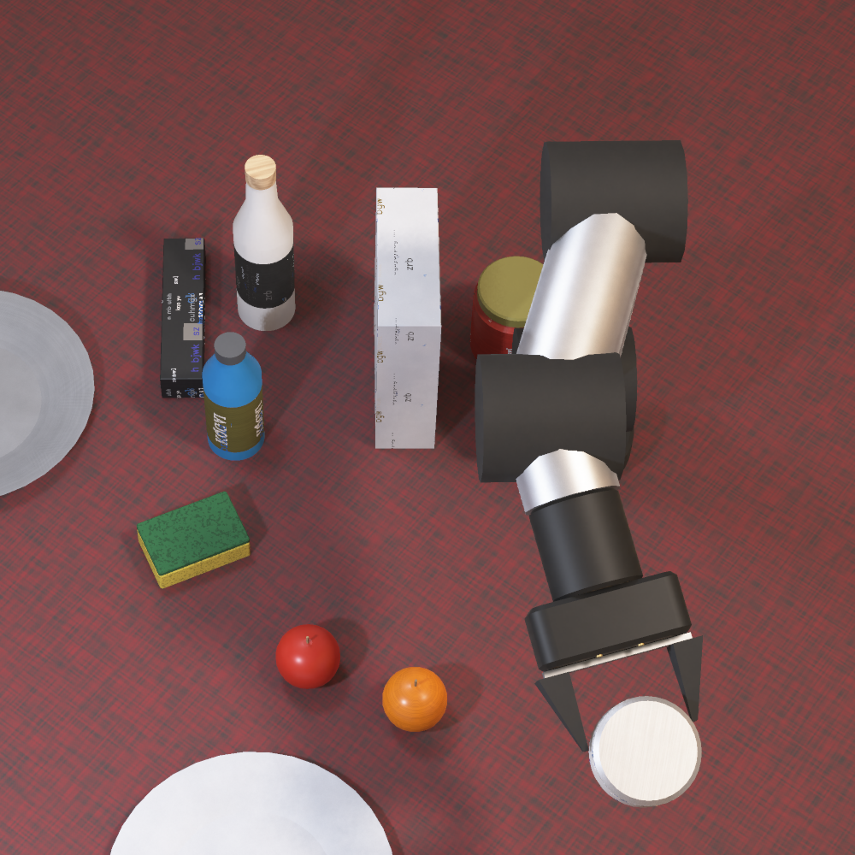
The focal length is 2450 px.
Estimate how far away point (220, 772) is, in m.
2.247
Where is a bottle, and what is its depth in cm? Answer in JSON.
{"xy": [233, 399], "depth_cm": 235.6}
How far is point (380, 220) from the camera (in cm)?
235.0
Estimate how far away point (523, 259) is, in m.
2.468
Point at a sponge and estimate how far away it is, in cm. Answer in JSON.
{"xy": [193, 539], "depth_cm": 236.0}
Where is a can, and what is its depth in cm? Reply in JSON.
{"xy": [645, 751], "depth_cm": 189.7}
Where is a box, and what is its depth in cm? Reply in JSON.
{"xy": [183, 318], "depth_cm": 249.8}
